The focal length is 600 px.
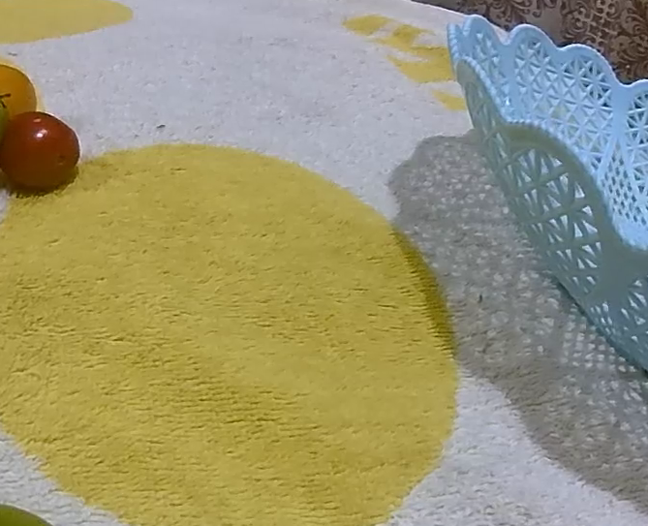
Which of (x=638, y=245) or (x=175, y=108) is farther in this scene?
(x=175, y=108)

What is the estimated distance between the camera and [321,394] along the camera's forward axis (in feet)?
0.47

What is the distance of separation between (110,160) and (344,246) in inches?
3.58

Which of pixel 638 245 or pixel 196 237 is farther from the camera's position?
pixel 196 237

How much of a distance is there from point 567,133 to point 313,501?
208 millimetres

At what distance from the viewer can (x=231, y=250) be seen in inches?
6.99

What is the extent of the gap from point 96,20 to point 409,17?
0.668 ft

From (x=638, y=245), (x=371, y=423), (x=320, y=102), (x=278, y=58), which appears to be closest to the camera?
(x=638, y=245)

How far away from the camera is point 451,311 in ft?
0.57

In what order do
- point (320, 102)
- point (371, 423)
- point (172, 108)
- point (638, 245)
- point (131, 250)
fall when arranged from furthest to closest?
point (320, 102) > point (172, 108) > point (131, 250) > point (371, 423) > point (638, 245)

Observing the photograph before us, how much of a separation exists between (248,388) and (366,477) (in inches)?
1.39

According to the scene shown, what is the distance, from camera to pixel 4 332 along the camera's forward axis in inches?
5.45

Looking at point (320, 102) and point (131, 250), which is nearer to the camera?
point (131, 250)

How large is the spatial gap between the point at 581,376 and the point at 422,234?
0.227ft

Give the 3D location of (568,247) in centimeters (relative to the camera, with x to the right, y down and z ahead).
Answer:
(6.5, -0.7, 14.9)

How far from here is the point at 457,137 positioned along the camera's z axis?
26.8cm

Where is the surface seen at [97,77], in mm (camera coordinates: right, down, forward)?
(-101, -93, 262)

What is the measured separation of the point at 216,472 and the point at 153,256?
7.4 cm

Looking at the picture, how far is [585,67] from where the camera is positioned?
0.842 ft

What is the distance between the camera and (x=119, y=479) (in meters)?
0.11

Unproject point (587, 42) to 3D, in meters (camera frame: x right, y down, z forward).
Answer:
(0.259, -0.215, 0.498)

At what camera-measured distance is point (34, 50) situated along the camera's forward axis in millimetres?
280

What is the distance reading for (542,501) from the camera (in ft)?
0.42
